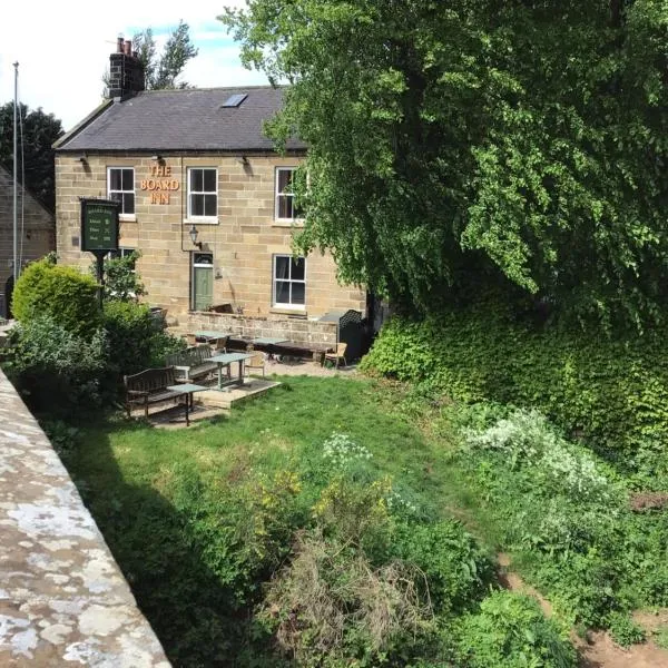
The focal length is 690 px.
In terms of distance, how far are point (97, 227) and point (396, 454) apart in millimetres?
7250

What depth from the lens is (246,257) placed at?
21656mm

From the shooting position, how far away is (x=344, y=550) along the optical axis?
719 cm

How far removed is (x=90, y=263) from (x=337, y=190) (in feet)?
42.9

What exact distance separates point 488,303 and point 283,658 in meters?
9.46

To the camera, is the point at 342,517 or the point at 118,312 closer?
the point at 342,517

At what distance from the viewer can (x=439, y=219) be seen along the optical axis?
13.8 m

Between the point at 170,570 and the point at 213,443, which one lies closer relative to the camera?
the point at 170,570

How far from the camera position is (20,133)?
34.6m

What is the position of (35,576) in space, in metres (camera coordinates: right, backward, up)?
(-1.19, -2.74, -0.97)

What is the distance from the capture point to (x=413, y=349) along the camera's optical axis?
14.9 metres

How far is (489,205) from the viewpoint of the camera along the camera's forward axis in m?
12.6

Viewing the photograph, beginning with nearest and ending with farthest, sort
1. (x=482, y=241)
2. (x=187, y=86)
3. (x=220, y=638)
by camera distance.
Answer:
(x=220, y=638) → (x=482, y=241) → (x=187, y=86)

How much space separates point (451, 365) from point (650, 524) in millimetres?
4966

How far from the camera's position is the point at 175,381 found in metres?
12.5

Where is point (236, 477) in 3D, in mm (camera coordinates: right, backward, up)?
(-1235, -8703, -1814)

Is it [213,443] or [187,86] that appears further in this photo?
[187,86]

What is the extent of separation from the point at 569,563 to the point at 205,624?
513cm

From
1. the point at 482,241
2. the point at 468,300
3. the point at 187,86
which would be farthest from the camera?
the point at 187,86

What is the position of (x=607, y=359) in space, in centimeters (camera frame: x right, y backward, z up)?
(522, -1311, -48)

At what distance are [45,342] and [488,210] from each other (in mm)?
8034

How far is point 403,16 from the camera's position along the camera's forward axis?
12758mm

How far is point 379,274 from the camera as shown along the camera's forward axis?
48.2 ft
